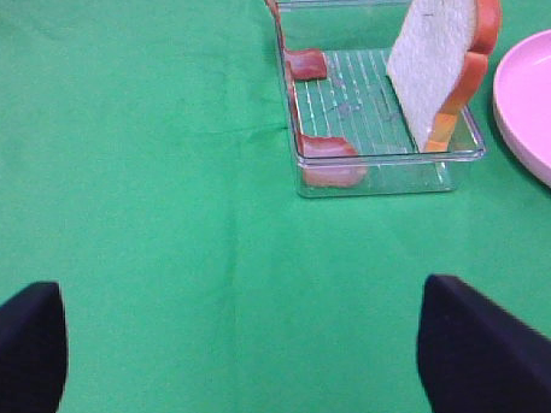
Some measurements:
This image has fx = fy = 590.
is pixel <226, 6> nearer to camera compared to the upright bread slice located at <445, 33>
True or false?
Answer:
False
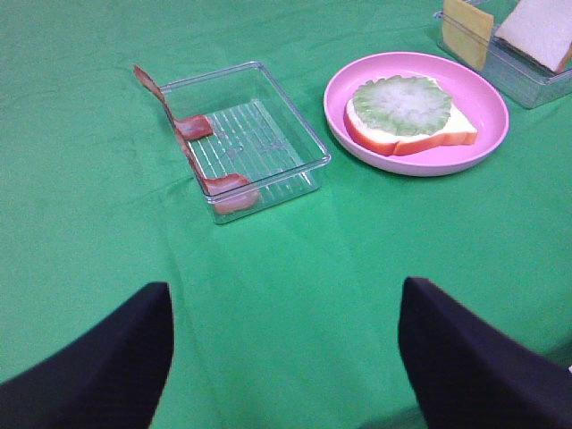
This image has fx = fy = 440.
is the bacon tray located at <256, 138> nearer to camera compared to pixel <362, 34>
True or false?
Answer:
True
